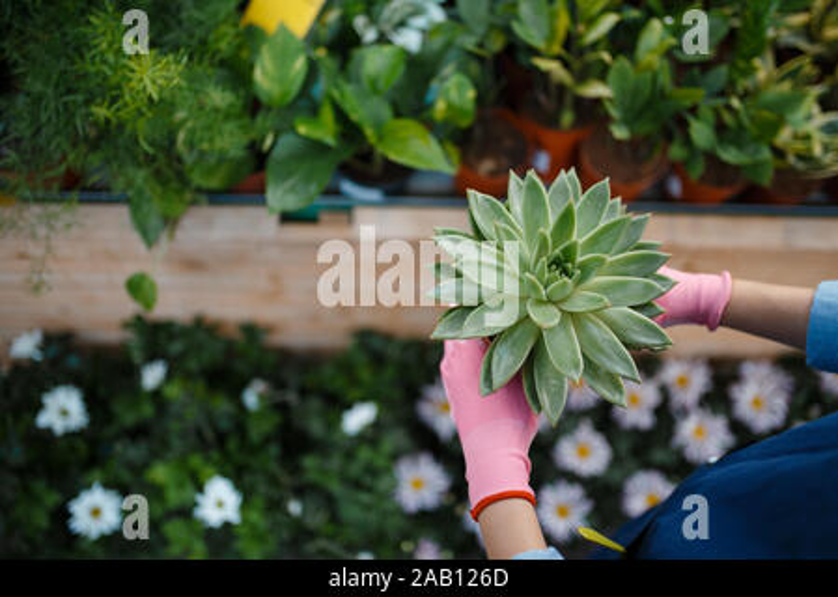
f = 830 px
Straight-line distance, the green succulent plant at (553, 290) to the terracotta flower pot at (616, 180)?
about 36.2 centimetres
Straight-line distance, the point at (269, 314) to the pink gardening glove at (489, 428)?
about 52.5 centimetres
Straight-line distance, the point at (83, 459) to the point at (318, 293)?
about 38.2 centimetres
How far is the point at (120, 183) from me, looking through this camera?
about 86.7 centimetres
